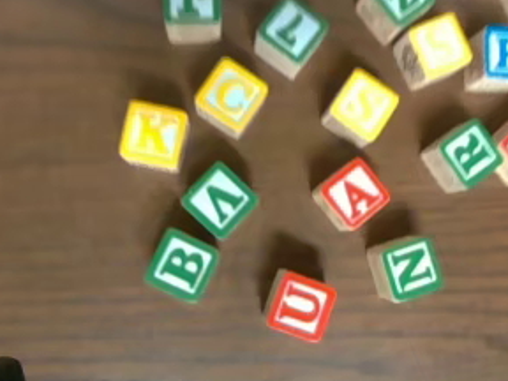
### In this image, is the green block near (217, 200) narrower than 5 centimetres?
a) No
b) Yes
b

### Measure how far the green block near (217, 200) and the cube near (394, 2) are from each other.
a) 10 centimetres
b) 15 centimetres
b

